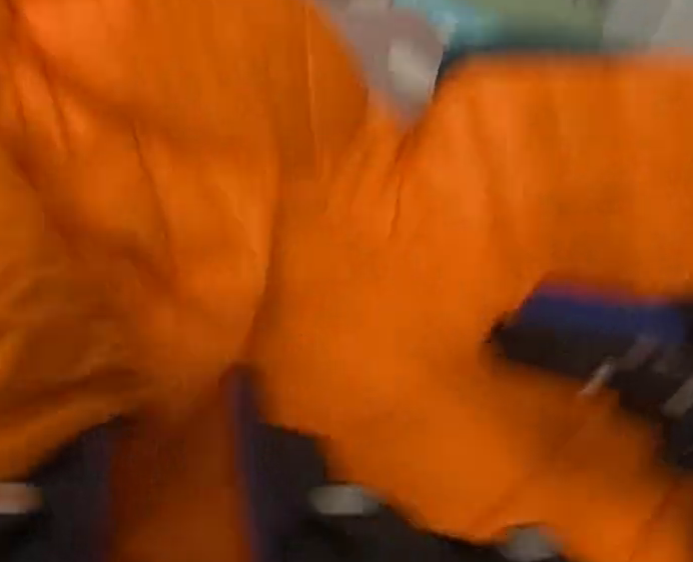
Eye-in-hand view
How far away from the viewer does the surface at [526, 77] sit (mm)? Digits only. 338
I want to know how far the surface at [165, 173] is from the camera. (Unit: mm) Digits only. 196
What is the distance between the camera and the surface at [567, 192] (mm)? Digits only. 314
Which object has the greater depth, the surface at [216, 20] or the surface at [486, 119]? surface at [486, 119]
Work out how far the surface at [165, 173] is from the surface at [567, 192]. (Unit: mm) Digits only. 214
Compute the depth of the surface at [489, 83] in camera coordinates. (Unit: mm) Digits only. 330
Between the surface at [489, 83] and the surface at [216, 20], what's the distance (mm)? Digits only. 176
what's the real distance the surface at [427, 27] to the surface at [526, 77]
(Unit: mm) Digits only. 534
